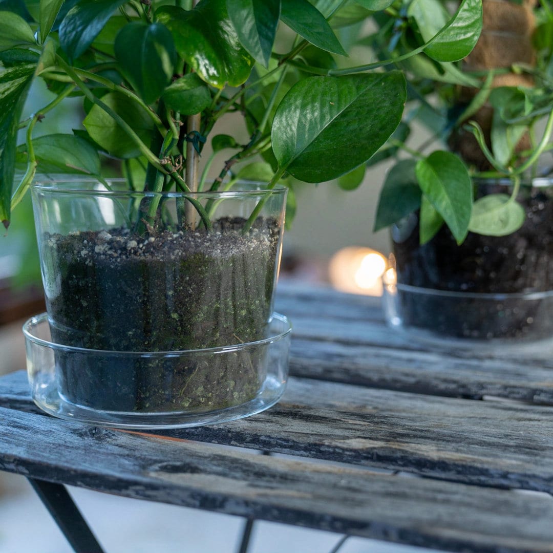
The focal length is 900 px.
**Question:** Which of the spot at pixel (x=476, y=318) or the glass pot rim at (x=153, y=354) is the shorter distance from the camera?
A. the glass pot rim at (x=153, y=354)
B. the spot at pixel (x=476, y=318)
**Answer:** A

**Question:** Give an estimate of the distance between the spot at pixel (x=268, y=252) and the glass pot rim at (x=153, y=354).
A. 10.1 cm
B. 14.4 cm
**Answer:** A

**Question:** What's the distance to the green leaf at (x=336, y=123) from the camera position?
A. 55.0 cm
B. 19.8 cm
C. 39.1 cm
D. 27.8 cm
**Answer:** A

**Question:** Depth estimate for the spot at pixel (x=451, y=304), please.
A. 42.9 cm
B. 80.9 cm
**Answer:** B

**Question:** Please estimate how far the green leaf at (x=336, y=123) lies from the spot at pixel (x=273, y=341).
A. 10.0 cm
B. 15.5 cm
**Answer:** B

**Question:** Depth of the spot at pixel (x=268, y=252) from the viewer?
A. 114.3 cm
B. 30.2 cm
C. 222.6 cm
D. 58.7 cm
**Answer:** D

